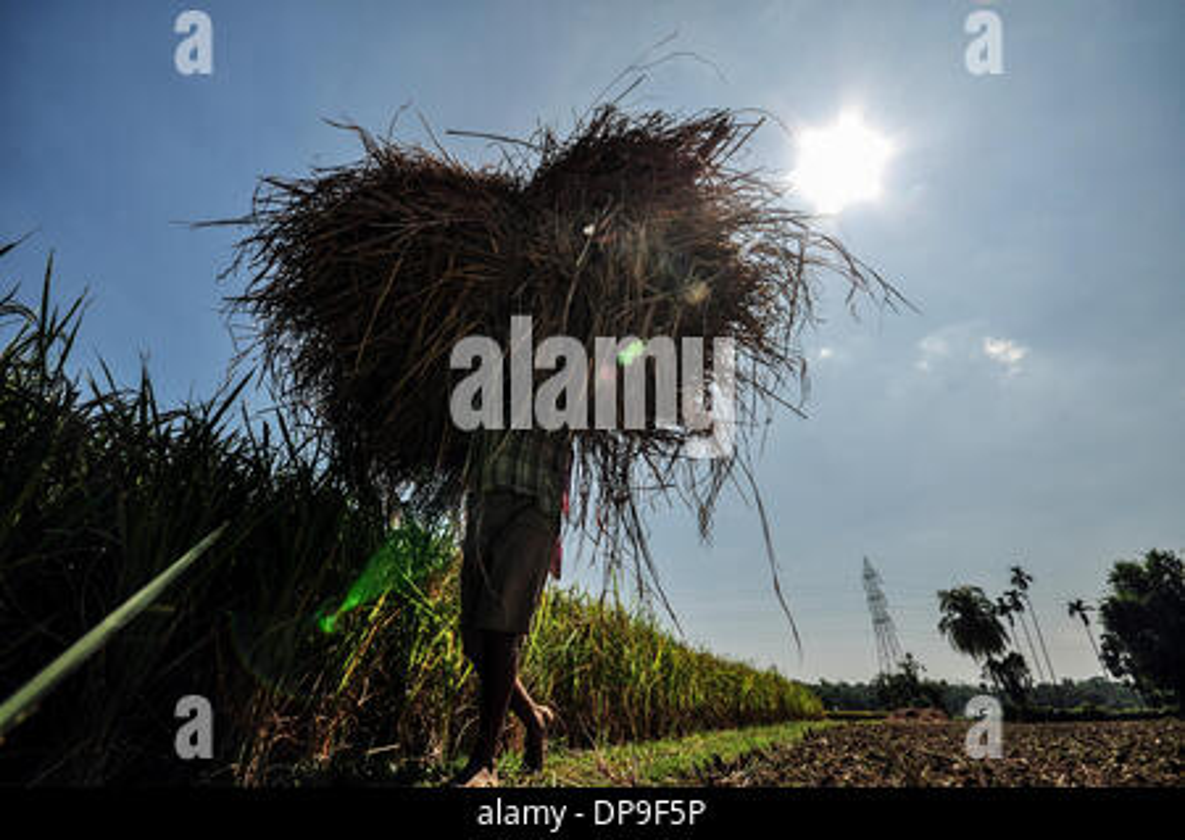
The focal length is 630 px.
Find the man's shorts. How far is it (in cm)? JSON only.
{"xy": [504, 562], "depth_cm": 198.4}
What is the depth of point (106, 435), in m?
1.997
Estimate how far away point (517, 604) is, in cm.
196.7
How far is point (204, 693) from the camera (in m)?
1.839
